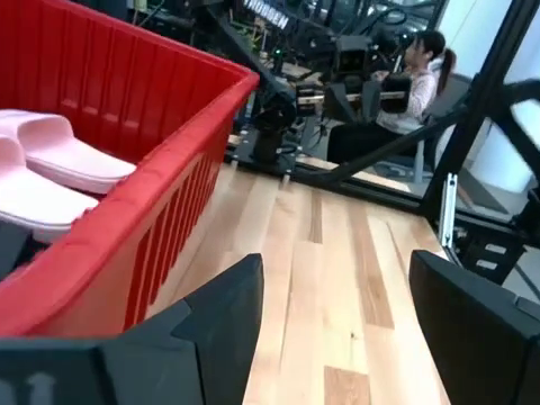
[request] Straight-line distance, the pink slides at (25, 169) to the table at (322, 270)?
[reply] The segment joining the pink slides at (25, 169) and the table at (322, 270) has a length of 37.7 centimetres.
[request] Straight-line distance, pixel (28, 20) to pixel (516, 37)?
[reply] The segment joining pixel (28, 20) and pixel (516, 37) has a length of 77.3 centimetres.
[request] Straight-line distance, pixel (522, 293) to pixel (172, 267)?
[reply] The segment joining pixel (522, 293) and pixel (172, 267) has a length of 281.0 centimetres.
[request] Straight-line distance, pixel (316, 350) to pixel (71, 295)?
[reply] The segment joining pixel (316, 350) and pixel (71, 295) has a length of 30.7 centimetres.
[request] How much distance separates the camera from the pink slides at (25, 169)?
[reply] Seen from the camera, the pink slides at (25, 169) lies at a depth of 43.9 centimetres.
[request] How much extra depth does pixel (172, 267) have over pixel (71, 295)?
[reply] From the viewpoint, pixel (172, 267) is farther than pixel (71, 295) by approximately 32.2 centimetres.
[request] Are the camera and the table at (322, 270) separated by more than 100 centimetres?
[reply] no
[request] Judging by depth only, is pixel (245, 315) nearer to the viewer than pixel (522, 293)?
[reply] yes
